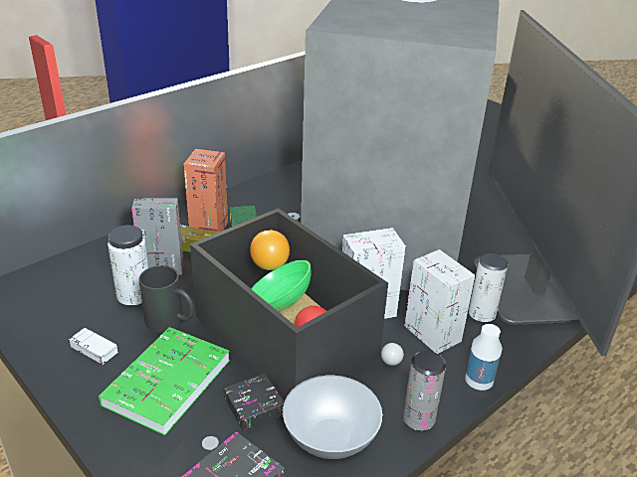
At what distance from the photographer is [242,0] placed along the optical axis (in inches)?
170.96

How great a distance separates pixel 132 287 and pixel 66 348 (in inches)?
6.38

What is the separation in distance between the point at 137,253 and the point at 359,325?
1.443 ft

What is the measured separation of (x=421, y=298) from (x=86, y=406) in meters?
0.605

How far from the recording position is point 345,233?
4.500 ft

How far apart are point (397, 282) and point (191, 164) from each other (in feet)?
1.651

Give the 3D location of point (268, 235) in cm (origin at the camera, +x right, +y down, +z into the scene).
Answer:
(-9.1, -0.6, 124.5)

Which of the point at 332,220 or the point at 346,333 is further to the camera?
the point at 332,220

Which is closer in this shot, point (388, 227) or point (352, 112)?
point (352, 112)

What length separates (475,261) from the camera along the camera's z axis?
1490mm

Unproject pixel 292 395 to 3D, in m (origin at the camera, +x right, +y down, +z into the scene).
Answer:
(-0.042, 0.250, 1.097)

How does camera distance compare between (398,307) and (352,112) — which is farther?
(398,307)

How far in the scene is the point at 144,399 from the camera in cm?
111.7

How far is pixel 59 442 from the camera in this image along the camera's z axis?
172.6cm

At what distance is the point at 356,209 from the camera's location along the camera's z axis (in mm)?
1335

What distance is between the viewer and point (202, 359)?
1.198 metres

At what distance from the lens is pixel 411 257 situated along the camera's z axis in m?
1.368
